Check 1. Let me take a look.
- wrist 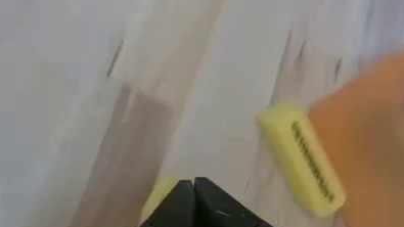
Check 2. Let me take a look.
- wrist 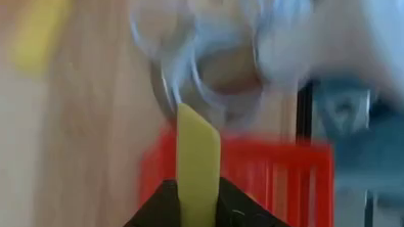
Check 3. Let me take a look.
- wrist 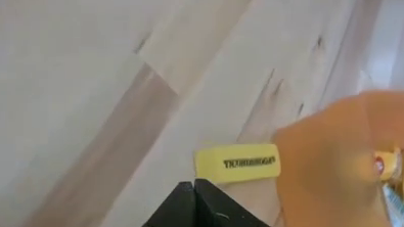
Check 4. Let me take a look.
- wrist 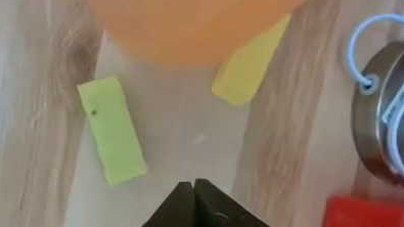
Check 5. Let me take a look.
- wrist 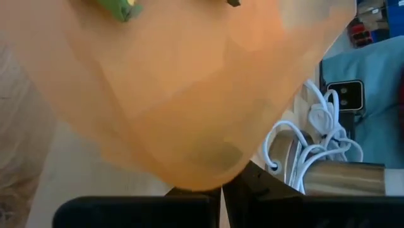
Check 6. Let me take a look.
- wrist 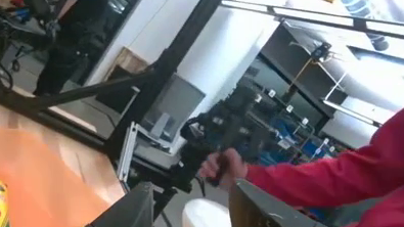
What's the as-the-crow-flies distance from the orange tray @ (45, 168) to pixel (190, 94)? 2.885 m
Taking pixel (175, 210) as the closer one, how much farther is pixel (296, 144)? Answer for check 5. 0.147 m
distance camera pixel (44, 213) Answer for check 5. 0.063 m
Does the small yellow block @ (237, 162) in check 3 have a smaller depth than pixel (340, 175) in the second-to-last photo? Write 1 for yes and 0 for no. 0
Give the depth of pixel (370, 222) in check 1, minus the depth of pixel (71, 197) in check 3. 0.034 m
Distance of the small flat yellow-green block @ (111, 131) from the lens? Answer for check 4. 0.158 m
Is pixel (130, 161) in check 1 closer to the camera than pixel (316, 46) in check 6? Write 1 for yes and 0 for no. 1
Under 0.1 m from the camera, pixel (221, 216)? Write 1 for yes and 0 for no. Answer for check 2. 1
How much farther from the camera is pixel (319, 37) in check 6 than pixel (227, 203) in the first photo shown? 5.012 m
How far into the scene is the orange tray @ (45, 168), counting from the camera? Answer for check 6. 0.438 m
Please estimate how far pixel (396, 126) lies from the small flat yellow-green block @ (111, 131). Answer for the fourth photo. 0.166 m
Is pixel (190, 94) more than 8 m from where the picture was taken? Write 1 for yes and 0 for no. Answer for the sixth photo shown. 0
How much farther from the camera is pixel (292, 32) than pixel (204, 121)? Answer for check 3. 0.082 m
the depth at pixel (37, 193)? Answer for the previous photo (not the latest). 0.062 m
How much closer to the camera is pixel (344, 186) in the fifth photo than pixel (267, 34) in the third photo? 0.105 m
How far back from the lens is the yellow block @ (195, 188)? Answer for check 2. 0.084 m
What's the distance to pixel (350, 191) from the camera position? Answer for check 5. 0.157 m
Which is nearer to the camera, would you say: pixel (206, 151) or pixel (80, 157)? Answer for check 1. Pixel (80, 157)
